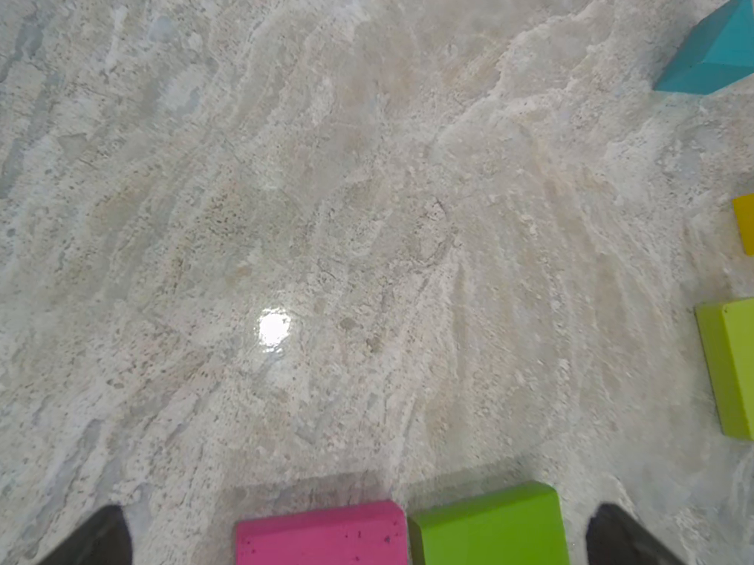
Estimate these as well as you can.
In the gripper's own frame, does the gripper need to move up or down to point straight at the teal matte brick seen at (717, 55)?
Up

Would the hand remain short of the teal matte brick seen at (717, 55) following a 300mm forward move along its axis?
Nope

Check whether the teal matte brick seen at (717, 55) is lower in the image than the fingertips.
Nope

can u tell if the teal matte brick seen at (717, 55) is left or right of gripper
right

